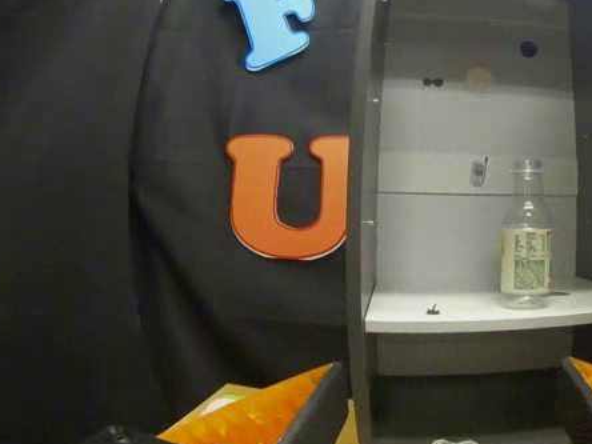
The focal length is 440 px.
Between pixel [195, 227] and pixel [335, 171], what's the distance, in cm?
36.5 centimetres.

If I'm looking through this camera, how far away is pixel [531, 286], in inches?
17.4 inches.

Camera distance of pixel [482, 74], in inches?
25.9 inches.

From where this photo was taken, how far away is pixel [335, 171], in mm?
933 millimetres.

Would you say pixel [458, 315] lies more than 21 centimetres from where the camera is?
Yep.

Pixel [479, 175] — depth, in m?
0.665 metres.

